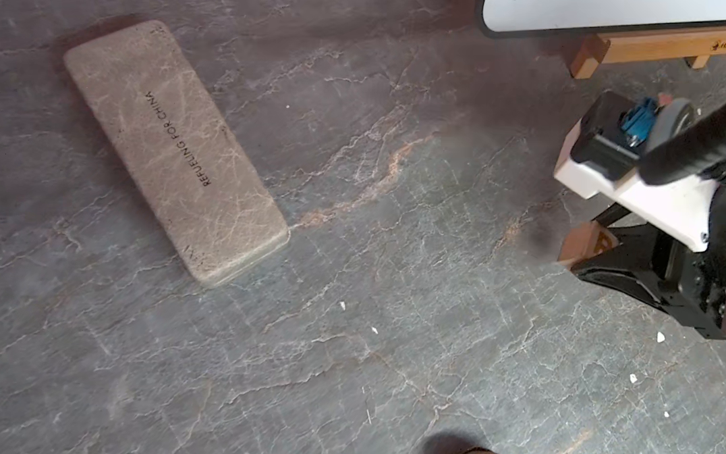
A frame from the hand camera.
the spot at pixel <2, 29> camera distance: 349 millimetres
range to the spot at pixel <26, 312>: 304 millimetres
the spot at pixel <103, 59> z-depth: 318 millimetres
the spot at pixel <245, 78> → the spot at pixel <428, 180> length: 157 millimetres
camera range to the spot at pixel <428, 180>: 376 millimetres
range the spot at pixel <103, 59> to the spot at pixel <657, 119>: 325 millimetres
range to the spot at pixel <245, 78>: 371 millimetres
